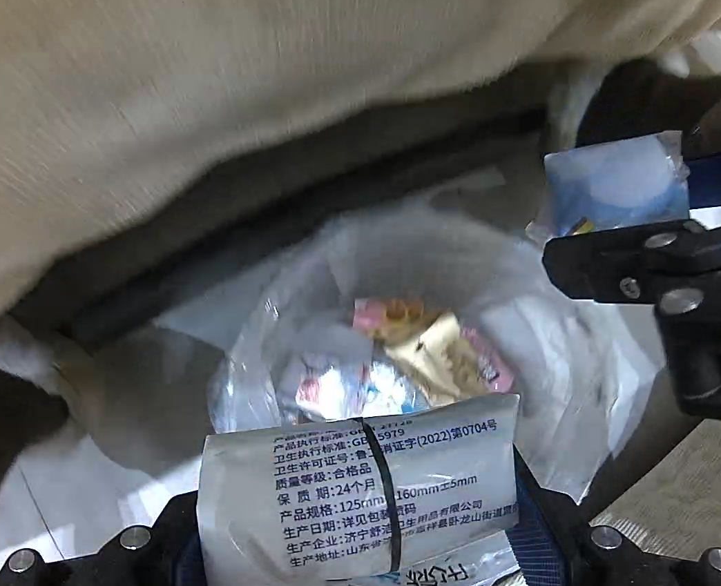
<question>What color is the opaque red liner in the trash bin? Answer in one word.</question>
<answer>Clear</answer>
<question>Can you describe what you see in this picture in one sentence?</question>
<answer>A white packet with printed Chinese text is held over a bin lined with a clear plastic bag containing some colorful wrappers, with a blue and white package held at the right and beige fabric above.</answer>
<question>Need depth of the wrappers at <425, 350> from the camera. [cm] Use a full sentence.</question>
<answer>From where the picture was taken, the wrappers at <425, 350> are about 34.5cm away.</answer>
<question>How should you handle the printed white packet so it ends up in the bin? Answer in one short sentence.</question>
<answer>Keep a gentle, steady grip on it and release it over the bag's opening.</answer>
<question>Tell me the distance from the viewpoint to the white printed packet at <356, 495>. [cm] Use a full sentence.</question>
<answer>From where the picture was taken, the white printed packet at <356, 495> is about 7.8cm away.</answer>
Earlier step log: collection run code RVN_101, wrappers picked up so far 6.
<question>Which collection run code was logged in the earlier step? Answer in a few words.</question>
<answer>Run code RVN_101</answer>
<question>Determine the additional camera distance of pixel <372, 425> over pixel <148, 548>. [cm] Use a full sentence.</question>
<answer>The offset in depth of pixel <372, 425> relative to pixel <148, 548> is 2.5cm.</answer>
